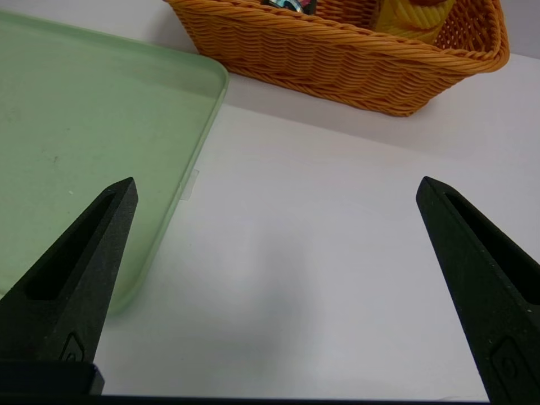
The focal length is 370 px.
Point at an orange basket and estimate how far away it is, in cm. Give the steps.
Position in the image: (317, 54)
Endpoints: (211, 57), (508, 57)
Size in pixels = 508 - 211 = 297 px
Actual size ~ 24.7 cm
Depth = focal length * actual size / size in pixels = 370 * 24.7 / 297 = 30.8 cm
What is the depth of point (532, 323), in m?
0.067
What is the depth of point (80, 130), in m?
0.307
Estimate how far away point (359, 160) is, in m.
0.319
